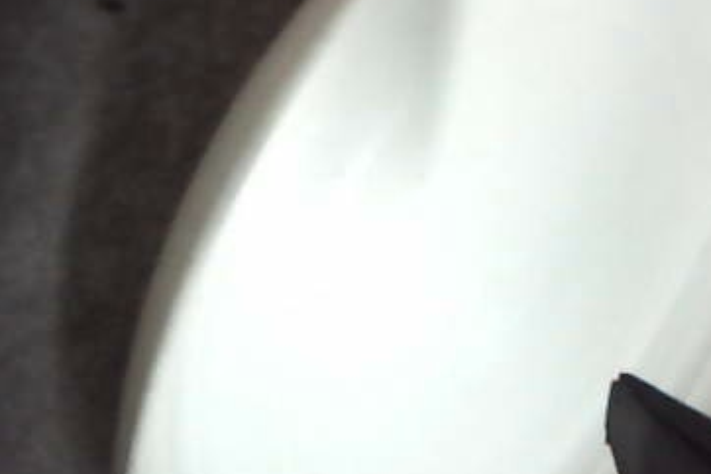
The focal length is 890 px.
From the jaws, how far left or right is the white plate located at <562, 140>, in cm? 5.7 cm right.
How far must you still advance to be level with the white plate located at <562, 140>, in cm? 7.1 cm.
